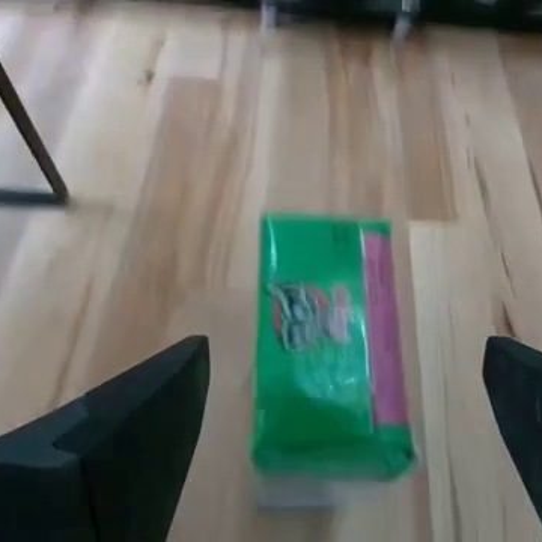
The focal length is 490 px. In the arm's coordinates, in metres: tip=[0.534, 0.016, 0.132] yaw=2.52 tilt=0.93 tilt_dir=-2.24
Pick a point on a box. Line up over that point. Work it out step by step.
Box: pixel (328, 347)
Spot straight below the gripper: (346, 384)
Error right in the picture: about -0.004 m
Error up in the picture: about 0.009 m
Picture right, in the arm's axes = (cos(yaw), sin(yaw)) = (cos(2.52), sin(2.52)) = (-0.813, 0.582)
Picture up, in the arm's axes = (-sin(yaw), cos(yaw)) = (-0.582, -0.813)
Move = error right * picture right + error up * picture up = -0.004 * (-0.813, 0.582) + 0.009 * (-0.582, -0.813) = (-0.002, -0.010) m
Goal = tip + move = (0.534, 0.016) + (-0.002, -0.010) = (0.532, 0.006) m
Length of the move = sqrt((-0.002)^2 + (-0.010)^2) = 0.010 m
Lined up before the move (within 0.02 m)? 0.010 < 0.02, so yes
